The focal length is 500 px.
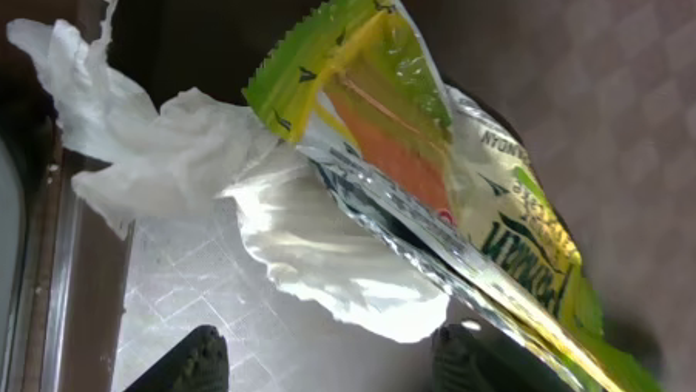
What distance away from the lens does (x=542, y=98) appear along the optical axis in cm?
14.4

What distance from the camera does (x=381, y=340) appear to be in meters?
0.159

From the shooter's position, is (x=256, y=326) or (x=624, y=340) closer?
(x=256, y=326)

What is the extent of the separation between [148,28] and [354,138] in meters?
0.057

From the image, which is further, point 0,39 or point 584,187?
point 584,187

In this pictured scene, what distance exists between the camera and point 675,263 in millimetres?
180

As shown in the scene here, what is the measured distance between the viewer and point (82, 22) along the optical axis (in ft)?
0.339

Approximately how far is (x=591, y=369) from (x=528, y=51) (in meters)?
0.084

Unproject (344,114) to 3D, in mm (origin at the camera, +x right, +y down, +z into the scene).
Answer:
(-1, -15, 93)

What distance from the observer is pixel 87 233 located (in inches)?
4.69

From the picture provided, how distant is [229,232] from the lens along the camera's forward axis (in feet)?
0.439

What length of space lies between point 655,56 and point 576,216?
0.053m

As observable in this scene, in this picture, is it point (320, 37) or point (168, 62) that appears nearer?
point (320, 37)

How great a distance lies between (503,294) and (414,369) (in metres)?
0.068

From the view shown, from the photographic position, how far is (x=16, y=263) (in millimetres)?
122

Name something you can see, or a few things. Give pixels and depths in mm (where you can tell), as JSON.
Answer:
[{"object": "crumpled white tissue", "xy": [182, 142], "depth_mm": 99}, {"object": "green-and-yellow wrapper", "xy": [445, 189]}]

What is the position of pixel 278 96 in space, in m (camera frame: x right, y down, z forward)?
(-0.012, -0.017, 0.084)

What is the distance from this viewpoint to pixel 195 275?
0.445 ft
